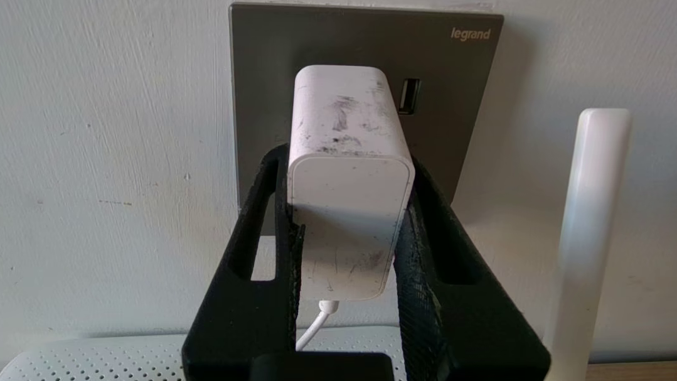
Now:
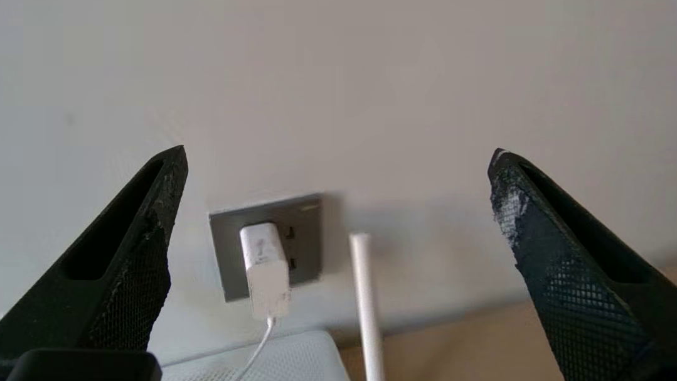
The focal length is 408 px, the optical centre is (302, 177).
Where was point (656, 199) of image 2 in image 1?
out of view
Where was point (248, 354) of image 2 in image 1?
hidden
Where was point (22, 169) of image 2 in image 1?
out of view
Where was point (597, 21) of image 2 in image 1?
out of view
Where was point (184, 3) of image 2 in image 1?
out of view
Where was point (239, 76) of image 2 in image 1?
out of view
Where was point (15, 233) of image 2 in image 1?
out of view
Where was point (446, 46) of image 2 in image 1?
out of view
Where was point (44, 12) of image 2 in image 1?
out of view
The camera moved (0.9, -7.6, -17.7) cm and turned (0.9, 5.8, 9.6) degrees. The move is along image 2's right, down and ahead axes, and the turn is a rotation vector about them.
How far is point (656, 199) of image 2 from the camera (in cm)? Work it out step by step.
Same point in image 1: out of view, so can't triangulate
Depth by eye ≈ 42.9 cm
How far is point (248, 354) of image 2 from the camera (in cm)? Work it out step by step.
Same point in image 1: hidden, so can't triangulate
Depth by eye ≈ 38.5 cm
